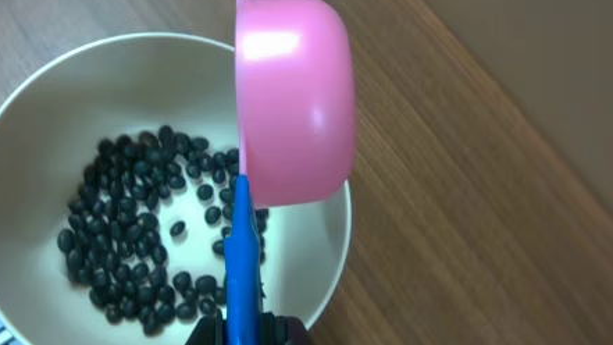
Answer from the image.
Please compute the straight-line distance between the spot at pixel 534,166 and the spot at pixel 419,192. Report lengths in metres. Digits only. 0.118
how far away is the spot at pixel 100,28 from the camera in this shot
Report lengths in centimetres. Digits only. 32.5
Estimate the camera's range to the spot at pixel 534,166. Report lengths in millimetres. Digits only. 406
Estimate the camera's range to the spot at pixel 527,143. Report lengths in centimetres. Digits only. 41.3
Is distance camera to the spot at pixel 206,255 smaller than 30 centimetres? Yes
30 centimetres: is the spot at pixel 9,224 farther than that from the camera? No
